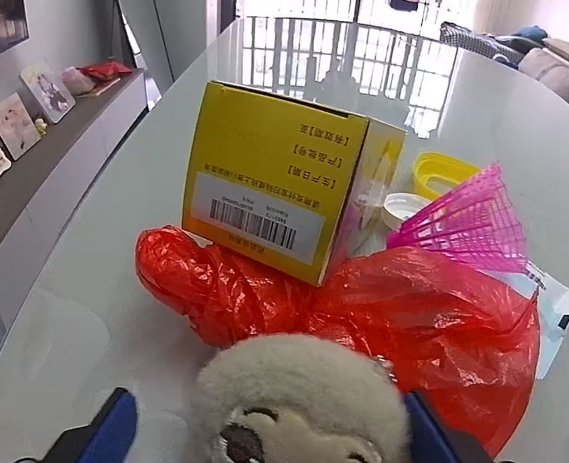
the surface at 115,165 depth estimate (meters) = 0.279
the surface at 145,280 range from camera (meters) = 0.137
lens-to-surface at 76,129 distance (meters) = 1.127
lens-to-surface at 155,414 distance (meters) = 0.136
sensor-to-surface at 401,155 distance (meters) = 0.325
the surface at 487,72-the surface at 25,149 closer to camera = surface at 487,72
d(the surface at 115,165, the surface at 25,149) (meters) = 1.025
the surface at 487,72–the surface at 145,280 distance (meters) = 0.885
